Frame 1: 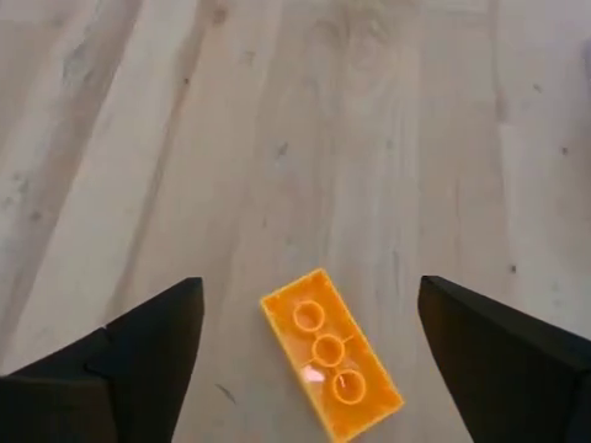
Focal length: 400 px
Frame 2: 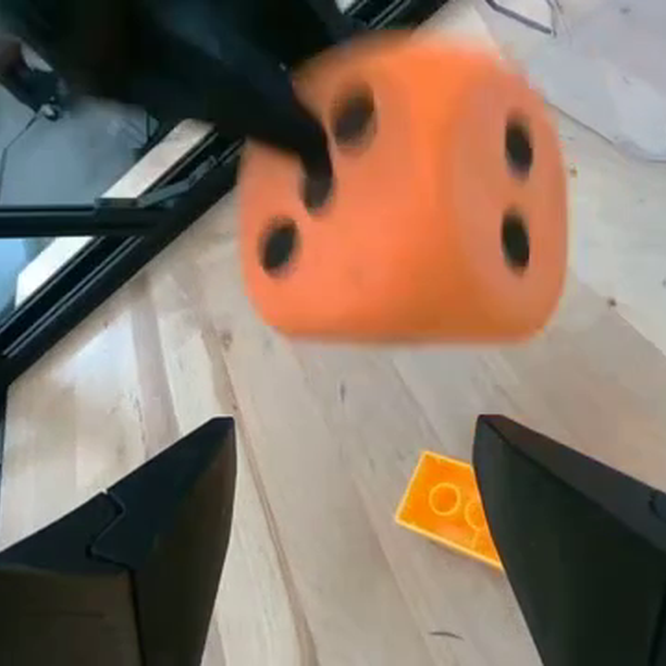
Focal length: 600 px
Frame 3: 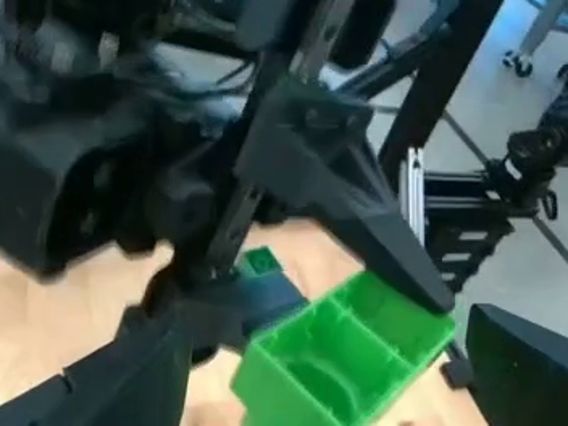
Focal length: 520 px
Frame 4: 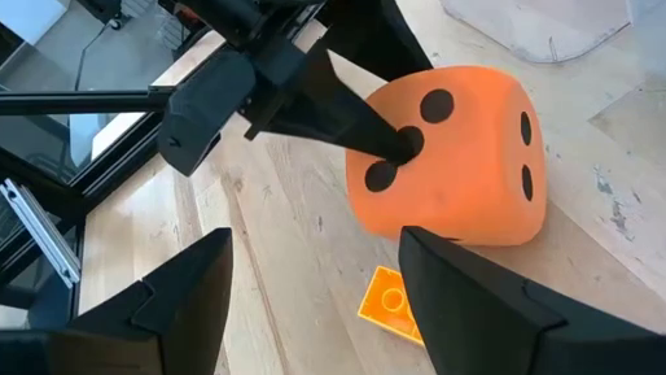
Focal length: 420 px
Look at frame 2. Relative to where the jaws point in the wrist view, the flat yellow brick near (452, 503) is 9.0 centimeters down.
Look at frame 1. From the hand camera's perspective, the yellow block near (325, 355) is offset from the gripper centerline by 5.4 centimeters down.
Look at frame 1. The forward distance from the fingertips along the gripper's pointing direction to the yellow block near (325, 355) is 4.1 centimeters.
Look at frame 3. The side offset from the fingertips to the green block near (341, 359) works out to 0.7 centimeters to the right.
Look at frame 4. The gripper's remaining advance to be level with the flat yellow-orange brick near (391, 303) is 10.1 centimeters.
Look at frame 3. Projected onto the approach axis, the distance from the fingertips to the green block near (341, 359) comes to 2.3 centimeters.
